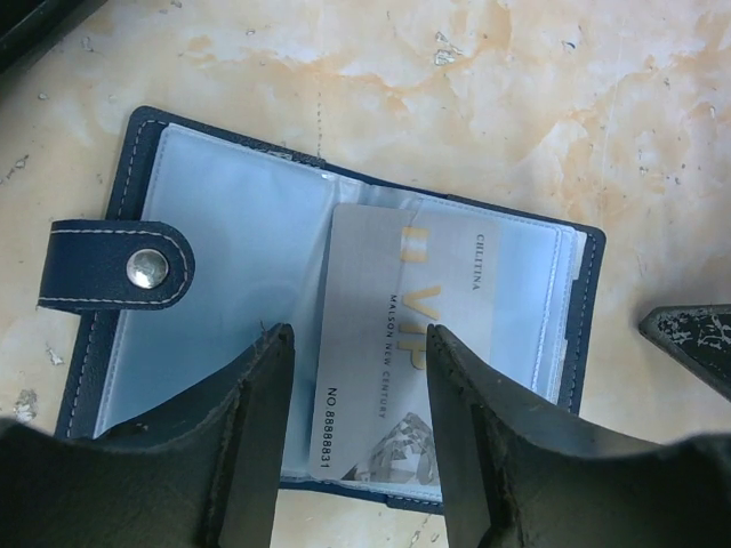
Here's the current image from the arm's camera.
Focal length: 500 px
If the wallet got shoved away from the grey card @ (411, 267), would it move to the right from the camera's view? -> no
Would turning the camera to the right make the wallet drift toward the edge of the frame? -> yes
